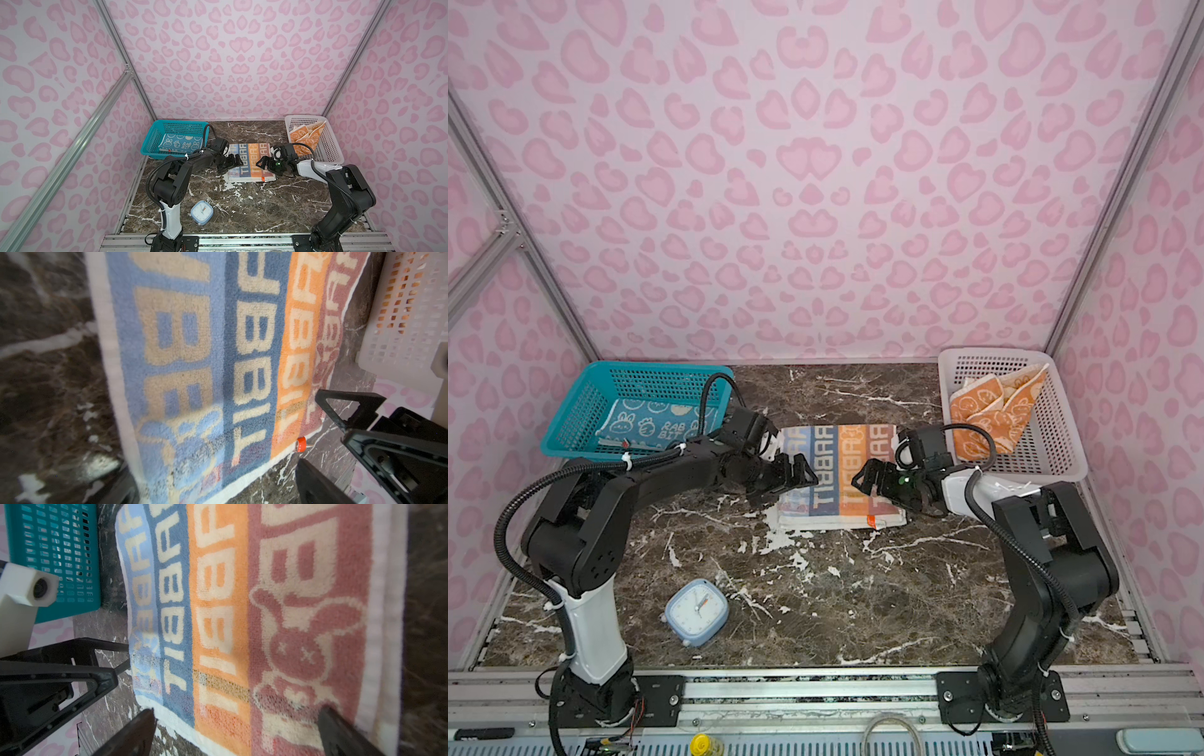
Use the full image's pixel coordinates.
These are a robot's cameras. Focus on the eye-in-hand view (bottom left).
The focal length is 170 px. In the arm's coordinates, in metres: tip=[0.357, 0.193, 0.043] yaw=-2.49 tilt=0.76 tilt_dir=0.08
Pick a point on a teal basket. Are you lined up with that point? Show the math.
Teal basket: at (52, 542)
Going straight down, the gripper lands at: (259, 698)
Gap right in the image ~ -0.331 m
Gap up in the image ~ 0.150 m
Image right, in the arm's axes = (cos(yaw), sin(yaw)) = (cos(-2.49), sin(-2.49)) = (-0.795, -0.606)
Image up, in the arm's axes = (-sin(yaw), cos(yaw)) = (0.606, -0.795)
Move = gap right * image right + gap up * image up = -0.331 * (-0.795, -0.606) + 0.150 * (0.606, -0.795) = (0.354, 0.081) m
Goal = tip + move = (0.357, 0.193) + (0.354, 0.081) = (0.711, 0.274) m
Length of the move = sqrt(0.354**2 + 0.081**2) = 0.363 m
Lined up (within 0.02 m)? 0.363 >= 0.02, so no
